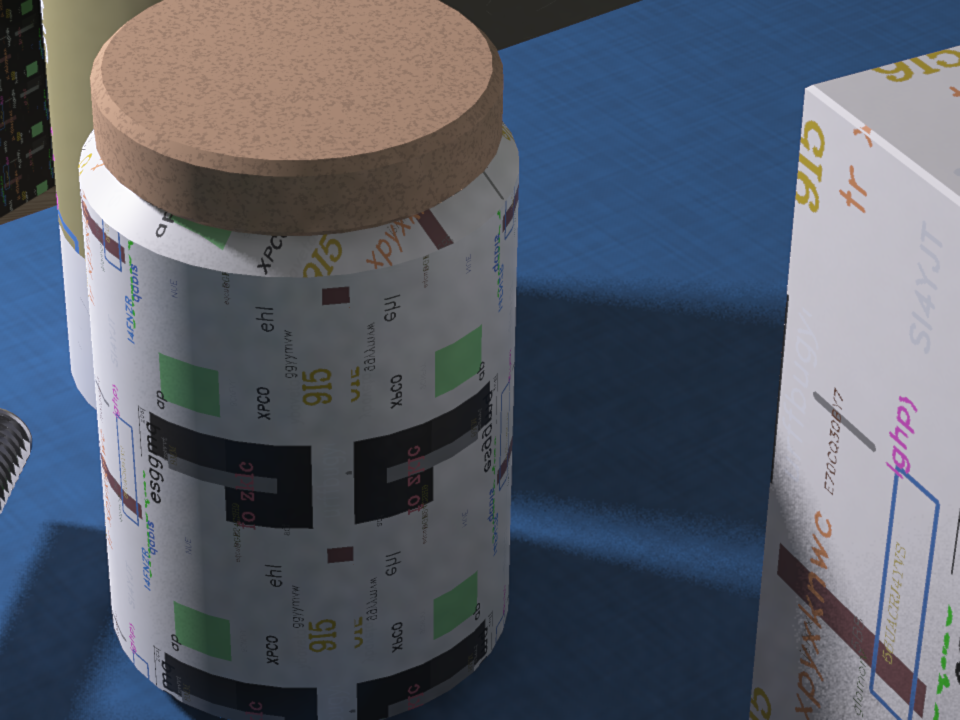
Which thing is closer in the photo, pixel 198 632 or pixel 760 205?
pixel 198 632

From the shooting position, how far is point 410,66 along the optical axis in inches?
19.89

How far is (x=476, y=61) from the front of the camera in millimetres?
507

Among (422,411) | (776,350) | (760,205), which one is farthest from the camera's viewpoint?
(760,205)

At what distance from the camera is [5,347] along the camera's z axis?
2.159 ft

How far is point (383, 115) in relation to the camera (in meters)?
0.491

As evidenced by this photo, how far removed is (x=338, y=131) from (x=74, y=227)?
143 millimetres

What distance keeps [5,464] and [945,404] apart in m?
0.230

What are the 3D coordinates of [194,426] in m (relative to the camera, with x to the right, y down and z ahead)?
(-0.051, 0.012, 0.507)

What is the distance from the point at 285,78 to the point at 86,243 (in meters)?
0.048

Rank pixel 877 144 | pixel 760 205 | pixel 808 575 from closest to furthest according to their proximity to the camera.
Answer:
pixel 877 144 < pixel 808 575 < pixel 760 205

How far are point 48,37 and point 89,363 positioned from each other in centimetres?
7.8

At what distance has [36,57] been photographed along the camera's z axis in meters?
2.310

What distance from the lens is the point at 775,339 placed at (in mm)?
665

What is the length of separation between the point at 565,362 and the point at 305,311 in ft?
0.574

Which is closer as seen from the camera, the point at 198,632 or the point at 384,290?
the point at 384,290

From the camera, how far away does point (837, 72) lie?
0.773 m

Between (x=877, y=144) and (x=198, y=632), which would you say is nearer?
(x=877, y=144)

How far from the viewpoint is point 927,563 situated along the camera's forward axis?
0.442 m

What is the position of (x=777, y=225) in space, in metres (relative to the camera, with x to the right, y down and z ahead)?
(0.074, -0.033, 0.707)

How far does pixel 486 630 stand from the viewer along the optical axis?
0.556 m

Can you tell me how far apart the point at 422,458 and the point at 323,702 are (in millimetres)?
56

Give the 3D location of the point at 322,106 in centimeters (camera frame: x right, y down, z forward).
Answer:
(-2.7, -4.4, 49.3)
